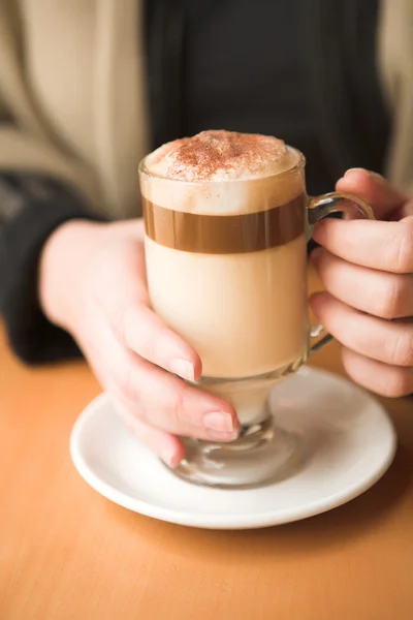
Q: distance between the white saucer at [306, 494] and point [285, 427], in metres?
0.070 metres
If I'm looking through this camera, how far away is the dark espresso layer, in metres?
0.462 metres
what is distance of the layered coffee drink at [235, 283] to the camera
[metres]
0.471 metres
Compute the norm of the vector from the milk foam at [221, 175] to point [3, 500]. [metres]
0.185 metres
What's the z-distance of the white saucer from the camera, in metres?
0.485 metres
